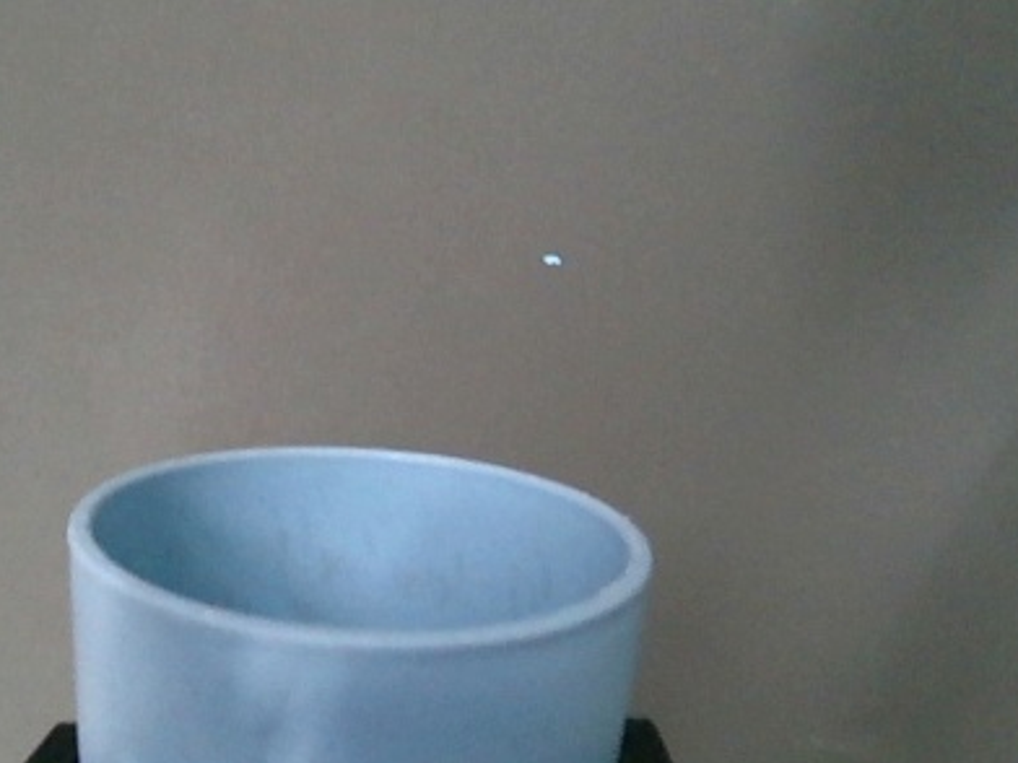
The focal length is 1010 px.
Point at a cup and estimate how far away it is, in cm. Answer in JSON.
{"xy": [354, 657], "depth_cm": 9.7}
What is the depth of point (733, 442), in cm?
44.0
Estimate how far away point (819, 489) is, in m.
0.440
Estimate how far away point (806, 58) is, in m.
0.390
